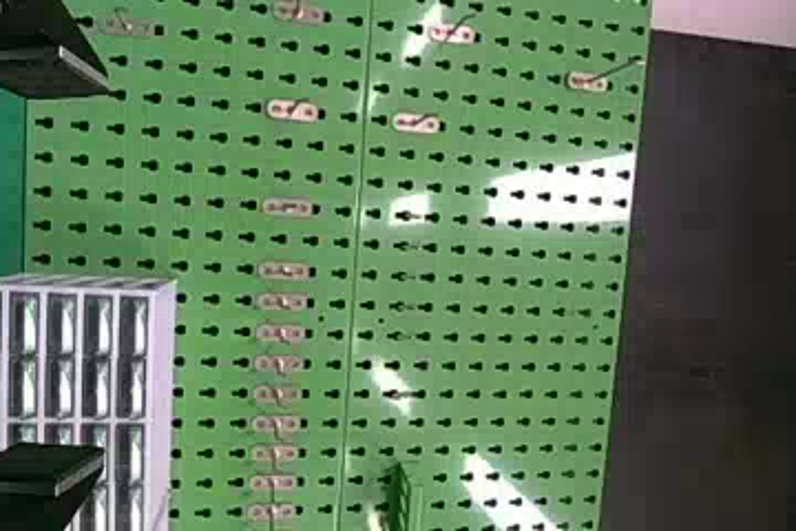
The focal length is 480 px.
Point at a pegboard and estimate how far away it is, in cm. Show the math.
Pixel: (458, 237)
Endpoints: (29, 265), (624, 265)
Size in the image = 624 - 29 = 595 px
True size ~ 97.8 cm
Depth = focal length * true size / size in the image = 480 * 97.8 / 595 = 78.9 cm
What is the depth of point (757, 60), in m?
0.92
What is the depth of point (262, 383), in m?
0.77
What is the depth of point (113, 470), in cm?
58.6
